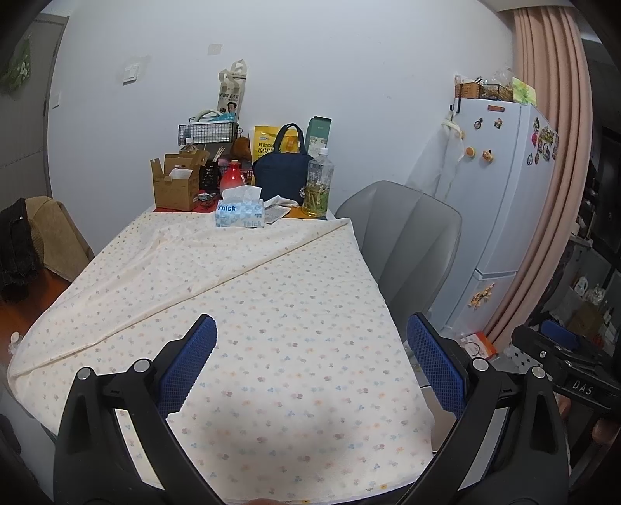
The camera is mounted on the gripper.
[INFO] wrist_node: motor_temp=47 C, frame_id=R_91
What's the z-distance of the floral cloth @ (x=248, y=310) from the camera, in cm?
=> 38.3 centimeters
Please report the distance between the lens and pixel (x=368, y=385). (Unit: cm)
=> 28.4 centimeters
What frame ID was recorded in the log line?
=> R_91
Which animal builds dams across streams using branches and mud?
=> The beaver
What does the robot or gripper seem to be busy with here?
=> Spreading or folding a cloth
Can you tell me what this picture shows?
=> A room with a patterned cloth over a table, assorted household items at its far end, a grey chair, a fridge with magnets, and black gripper jaws in the foreground.
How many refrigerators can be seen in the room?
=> There is one refrigerator.
